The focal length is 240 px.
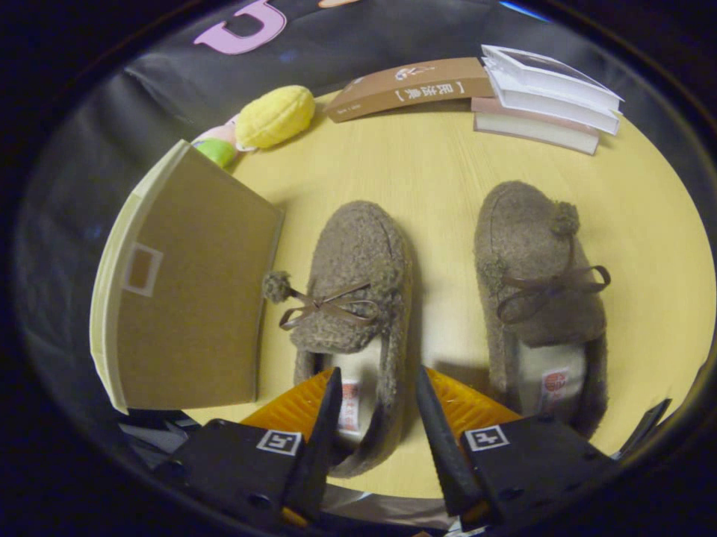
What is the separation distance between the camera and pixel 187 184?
0.566 feet

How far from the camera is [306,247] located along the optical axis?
0.856 feet

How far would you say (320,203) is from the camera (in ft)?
0.93

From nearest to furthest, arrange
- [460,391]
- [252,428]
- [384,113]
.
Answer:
1. [252,428]
2. [460,391]
3. [384,113]

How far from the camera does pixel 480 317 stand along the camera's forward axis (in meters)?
0.17

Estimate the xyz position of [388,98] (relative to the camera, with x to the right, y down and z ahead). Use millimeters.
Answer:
(37, -298, 282)

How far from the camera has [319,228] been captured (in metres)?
0.27

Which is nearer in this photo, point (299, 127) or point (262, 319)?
point (262, 319)

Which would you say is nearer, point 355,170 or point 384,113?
point 355,170

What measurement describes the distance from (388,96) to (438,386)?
1.336 ft

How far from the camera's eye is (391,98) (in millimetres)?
280

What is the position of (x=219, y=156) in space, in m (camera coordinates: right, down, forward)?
(-0.301, -0.273, 0.411)

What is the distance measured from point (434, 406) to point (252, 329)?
0.22m

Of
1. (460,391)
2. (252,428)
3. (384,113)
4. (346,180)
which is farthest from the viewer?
(384,113)

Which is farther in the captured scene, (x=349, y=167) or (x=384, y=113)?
(x=384, y=113)

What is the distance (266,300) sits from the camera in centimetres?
26.0

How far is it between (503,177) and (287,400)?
11.21 inches

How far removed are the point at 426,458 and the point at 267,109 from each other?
0.57 m

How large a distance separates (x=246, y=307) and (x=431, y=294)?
0.631ft

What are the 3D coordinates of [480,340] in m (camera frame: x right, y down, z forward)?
(0.090, 0.061, 0.158)

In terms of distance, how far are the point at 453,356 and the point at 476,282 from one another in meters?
0.07

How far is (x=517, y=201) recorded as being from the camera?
0.452 feet

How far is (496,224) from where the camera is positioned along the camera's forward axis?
0.455 ft
